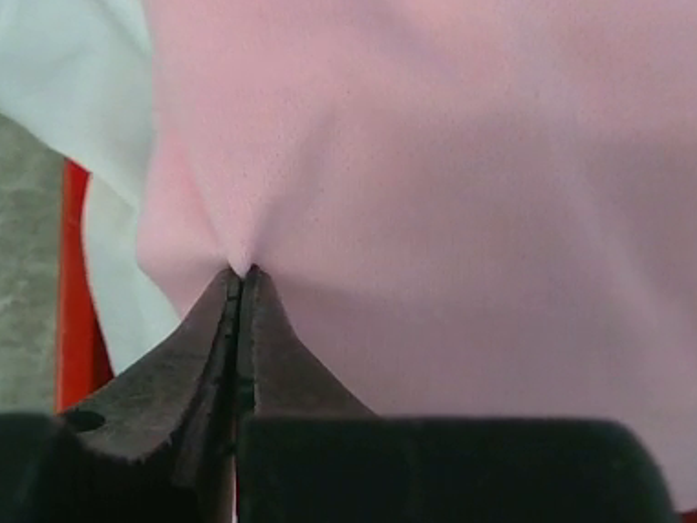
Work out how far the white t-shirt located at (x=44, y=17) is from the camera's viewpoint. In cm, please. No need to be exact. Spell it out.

Twenty-three centimetres.

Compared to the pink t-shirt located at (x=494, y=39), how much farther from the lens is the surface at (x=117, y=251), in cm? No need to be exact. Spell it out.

Five centimetres.

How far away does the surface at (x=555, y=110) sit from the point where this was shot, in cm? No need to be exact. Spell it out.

Sixteen centimetres.

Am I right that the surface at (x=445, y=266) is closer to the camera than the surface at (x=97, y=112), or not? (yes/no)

Yes.

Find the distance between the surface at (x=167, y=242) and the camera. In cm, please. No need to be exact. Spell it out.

Seventeen centimetres.

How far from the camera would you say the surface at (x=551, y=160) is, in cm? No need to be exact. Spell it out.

Sixteen centimetres.

